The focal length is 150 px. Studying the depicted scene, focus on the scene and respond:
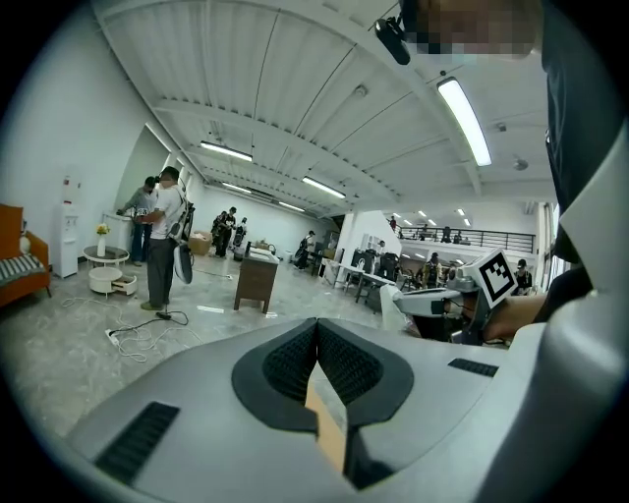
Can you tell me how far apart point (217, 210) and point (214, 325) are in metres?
5.034

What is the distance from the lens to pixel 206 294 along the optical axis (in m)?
1.953

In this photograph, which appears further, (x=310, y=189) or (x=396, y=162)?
(x=310, y=189)

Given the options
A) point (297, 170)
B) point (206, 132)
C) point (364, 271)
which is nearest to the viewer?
point (206, 132)

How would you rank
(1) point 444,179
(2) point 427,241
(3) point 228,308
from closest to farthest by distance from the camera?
1. (3) point 228,308
2. (1) point 444,179
3. (2) point 427,241

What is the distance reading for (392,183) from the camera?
311.2cm

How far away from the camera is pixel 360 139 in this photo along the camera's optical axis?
2.086 meters

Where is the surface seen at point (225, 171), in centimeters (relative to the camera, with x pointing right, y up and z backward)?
(-333.7, 283.0, -469.2)

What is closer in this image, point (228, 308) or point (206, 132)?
point (228, 308)

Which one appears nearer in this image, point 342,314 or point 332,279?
point 342,314

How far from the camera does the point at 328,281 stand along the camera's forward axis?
512.1 centimetres

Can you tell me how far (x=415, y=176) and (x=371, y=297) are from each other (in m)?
3.195

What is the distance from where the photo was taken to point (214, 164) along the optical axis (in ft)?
13.580

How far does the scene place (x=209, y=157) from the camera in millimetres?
3381

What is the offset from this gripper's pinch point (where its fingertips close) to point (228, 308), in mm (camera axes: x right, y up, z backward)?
(-1217, -811, -1705)

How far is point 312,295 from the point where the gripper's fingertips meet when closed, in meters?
3.529

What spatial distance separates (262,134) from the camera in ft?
7.128

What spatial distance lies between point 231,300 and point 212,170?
5165 mm

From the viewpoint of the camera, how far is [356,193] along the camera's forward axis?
4.304 m

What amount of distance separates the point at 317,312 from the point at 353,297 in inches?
73.19

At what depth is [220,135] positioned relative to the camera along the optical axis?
8.442 feet

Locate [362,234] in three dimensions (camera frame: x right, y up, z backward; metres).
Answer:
(1.701, 0.470, -5.227)

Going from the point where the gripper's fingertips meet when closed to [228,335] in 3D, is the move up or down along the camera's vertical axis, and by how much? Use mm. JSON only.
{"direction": "down", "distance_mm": 887}

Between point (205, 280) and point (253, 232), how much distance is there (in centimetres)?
323.6

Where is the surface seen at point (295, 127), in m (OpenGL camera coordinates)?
(-0.345, 2.089, -2.155)

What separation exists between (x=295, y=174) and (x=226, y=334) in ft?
13.745

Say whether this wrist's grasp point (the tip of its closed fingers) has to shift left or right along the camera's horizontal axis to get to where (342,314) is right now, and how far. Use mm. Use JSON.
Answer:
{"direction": "right", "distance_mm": 526}
